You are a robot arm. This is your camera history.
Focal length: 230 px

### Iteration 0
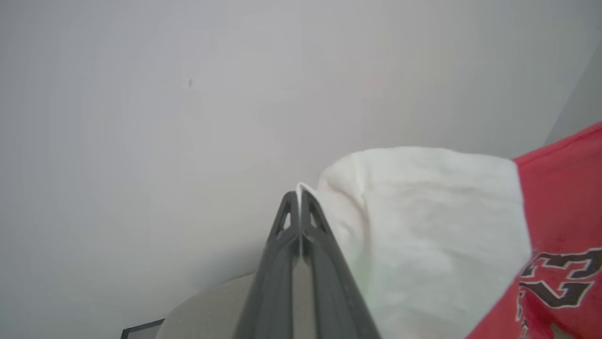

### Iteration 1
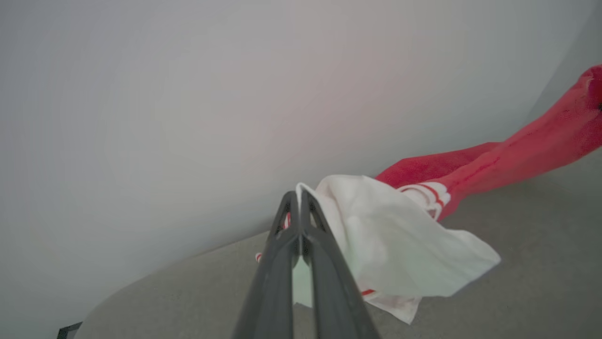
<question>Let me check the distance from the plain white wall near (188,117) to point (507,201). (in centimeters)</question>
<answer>approx. 45.0 centimetres</answer>
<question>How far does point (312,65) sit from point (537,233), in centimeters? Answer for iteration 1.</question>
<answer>approx. 35.5 centimetres</answer>
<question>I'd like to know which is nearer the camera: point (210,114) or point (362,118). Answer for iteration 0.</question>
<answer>point (210,114)</answer>
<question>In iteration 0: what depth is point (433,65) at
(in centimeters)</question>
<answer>approx. 36.7 centimetres</answer>
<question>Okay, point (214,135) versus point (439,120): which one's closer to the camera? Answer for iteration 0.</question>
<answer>point (214,135)</answer>
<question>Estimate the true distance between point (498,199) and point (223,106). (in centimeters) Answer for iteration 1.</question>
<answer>approx. 40.3 centimetres</answer>
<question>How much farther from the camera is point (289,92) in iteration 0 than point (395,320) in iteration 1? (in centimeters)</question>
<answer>11.2 centimetres</answer>
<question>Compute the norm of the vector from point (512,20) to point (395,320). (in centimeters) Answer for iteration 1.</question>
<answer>approx. 45.1 centimetres</answer>
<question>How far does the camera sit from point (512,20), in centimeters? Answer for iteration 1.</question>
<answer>approx. 32.9 centimetres</answer>
